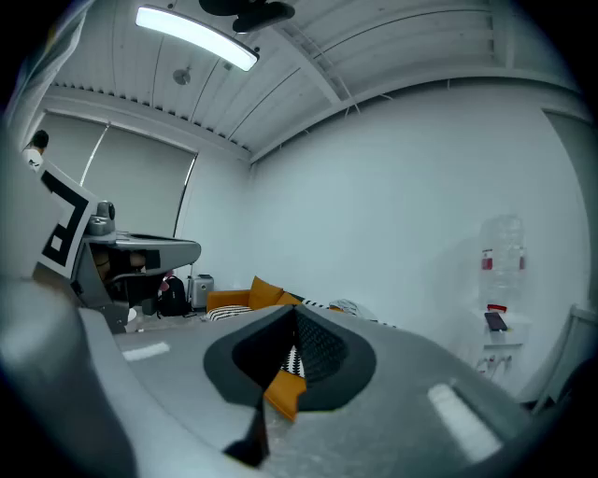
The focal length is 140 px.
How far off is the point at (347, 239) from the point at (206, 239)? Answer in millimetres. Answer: 1882 millimetres
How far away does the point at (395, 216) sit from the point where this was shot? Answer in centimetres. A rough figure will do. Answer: 84 centimetres
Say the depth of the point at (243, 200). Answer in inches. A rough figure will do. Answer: 88 inches
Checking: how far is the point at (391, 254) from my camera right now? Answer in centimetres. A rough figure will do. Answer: 82 centimetres
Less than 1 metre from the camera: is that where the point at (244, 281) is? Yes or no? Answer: no
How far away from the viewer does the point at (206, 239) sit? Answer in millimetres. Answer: 1847 millimetres
